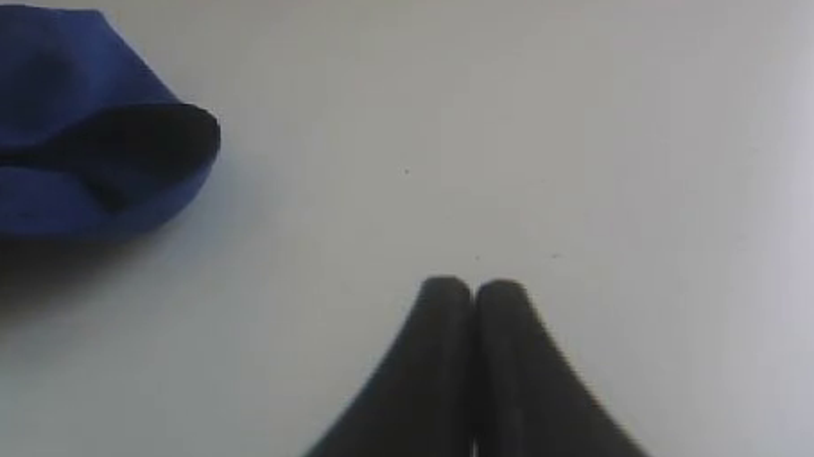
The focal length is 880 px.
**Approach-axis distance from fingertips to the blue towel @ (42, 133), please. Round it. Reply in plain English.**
Roughly 26 cm ahead of the tips.

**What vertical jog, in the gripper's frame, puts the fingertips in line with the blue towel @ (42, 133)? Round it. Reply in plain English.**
Move 7 cm down.

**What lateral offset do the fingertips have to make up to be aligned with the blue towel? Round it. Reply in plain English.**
18 cm left, more or less.

